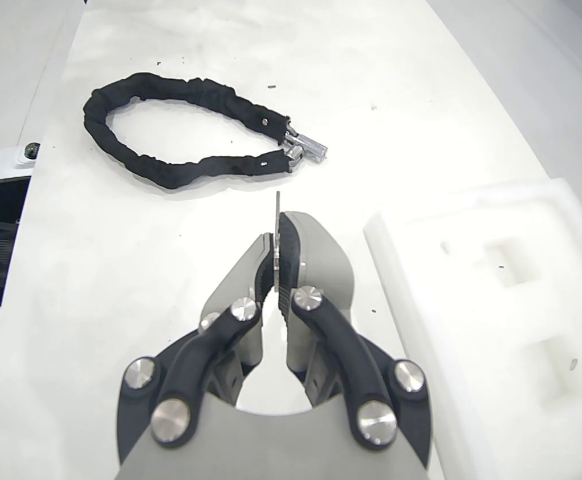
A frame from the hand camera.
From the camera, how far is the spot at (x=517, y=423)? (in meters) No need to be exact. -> 0.19 meters or so.
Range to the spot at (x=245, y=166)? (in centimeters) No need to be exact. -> Maybe 28 centimeters.
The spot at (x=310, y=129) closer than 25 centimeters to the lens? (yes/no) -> No.
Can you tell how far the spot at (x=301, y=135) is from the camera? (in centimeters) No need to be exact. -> About 30 centimeters from the camera.
